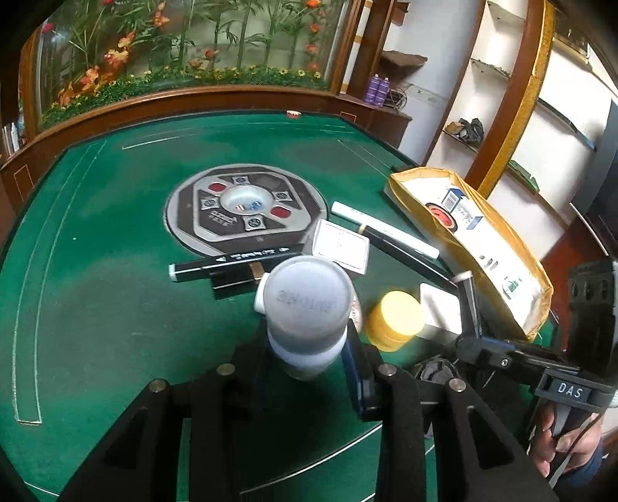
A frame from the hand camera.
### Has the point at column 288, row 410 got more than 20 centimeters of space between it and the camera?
no

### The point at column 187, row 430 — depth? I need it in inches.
It's 4.2 inches away.

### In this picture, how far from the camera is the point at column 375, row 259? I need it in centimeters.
I'd estimate 24.6 centimeters.

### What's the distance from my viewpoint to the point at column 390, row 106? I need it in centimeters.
Somewhere near 133.9 centimeters.

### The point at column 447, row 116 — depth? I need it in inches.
About 37.8 inches from the camera.

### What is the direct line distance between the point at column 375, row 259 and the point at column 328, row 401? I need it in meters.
Roughly 0.154 meters.

